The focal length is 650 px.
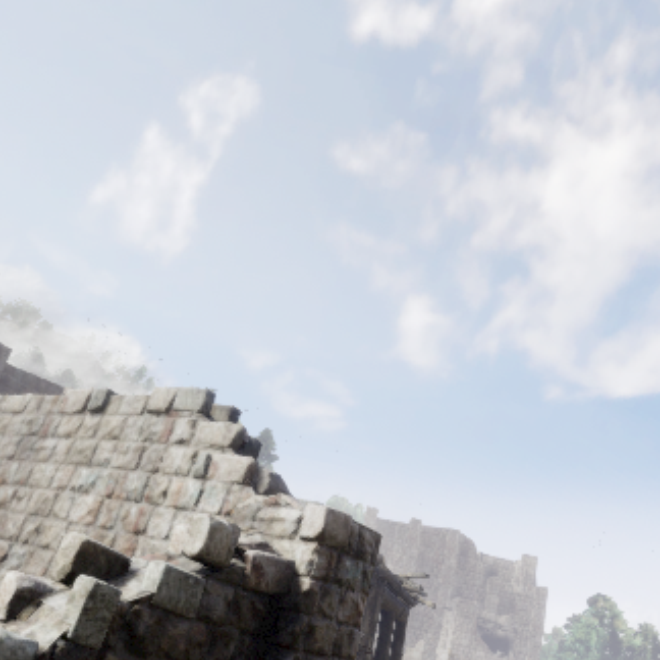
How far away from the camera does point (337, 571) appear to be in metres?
6.92

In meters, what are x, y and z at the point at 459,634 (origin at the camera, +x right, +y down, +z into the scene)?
(11.76, 27.99, 56.67)

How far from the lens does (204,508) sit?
8.06 metres

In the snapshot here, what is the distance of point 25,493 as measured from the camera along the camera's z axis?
32.5 ft

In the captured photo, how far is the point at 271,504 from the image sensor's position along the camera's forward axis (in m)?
7.27

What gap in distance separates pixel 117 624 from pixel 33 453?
6243 millimetres

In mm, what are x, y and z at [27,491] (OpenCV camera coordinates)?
(-4670, 2580, 9915)

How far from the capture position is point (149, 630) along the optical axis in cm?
520

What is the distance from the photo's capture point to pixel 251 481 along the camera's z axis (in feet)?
26.5

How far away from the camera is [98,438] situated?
9.72m

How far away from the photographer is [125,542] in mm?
8406

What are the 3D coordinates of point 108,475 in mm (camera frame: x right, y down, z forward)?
(-3156, 2156, 9190)

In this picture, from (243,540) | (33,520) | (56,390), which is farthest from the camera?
(56,390)

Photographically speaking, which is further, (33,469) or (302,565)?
(33,469)

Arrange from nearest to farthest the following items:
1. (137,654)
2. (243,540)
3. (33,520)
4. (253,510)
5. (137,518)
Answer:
(137,654) → (243,540) → (253,510) → (137,518) → (33,520)

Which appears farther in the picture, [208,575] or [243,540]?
[243,540]

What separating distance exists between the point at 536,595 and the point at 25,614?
71771mm

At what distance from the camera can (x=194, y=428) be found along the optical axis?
29.0 ft

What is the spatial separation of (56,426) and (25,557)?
6.97 ft

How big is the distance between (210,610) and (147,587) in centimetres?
75

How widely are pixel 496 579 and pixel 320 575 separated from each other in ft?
224

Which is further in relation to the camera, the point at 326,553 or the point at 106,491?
the point at 106,491

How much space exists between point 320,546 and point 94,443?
4608mm
